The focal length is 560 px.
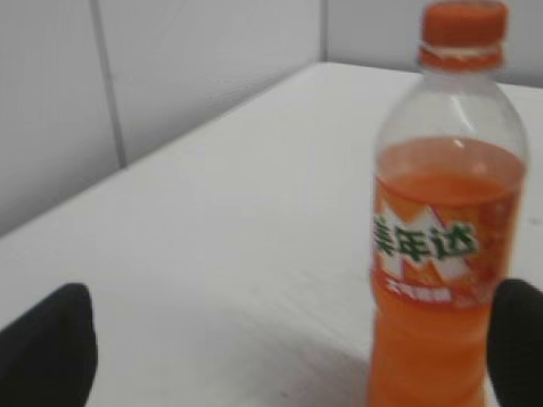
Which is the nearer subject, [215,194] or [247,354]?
[247,354]

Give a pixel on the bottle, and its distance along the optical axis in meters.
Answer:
(444, 244), 0.217 meters

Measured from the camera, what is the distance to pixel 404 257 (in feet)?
0.748

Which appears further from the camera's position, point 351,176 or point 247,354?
point 351,176

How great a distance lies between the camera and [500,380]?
117 mm

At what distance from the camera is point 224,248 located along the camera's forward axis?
45.1 centimetres

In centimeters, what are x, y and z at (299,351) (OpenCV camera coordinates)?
(1.8, 9.1, 35.4)

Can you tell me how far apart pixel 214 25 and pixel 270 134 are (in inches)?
6.44

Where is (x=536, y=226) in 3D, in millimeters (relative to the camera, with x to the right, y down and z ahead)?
(217, 19, 461)

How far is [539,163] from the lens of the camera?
1.812 ft

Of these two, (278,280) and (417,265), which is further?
(278,280)

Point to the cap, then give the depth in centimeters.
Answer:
[462,23], 19.0 centimeters

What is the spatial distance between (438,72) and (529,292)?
114 millimetres

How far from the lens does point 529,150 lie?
57.7 centimetres

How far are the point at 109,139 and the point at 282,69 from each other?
12.40 inches

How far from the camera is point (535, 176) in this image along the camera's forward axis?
532 millimetres

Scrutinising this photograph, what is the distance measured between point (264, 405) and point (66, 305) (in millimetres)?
237

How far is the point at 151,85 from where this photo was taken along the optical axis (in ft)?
2.073

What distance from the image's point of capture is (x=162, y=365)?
1.157 ft
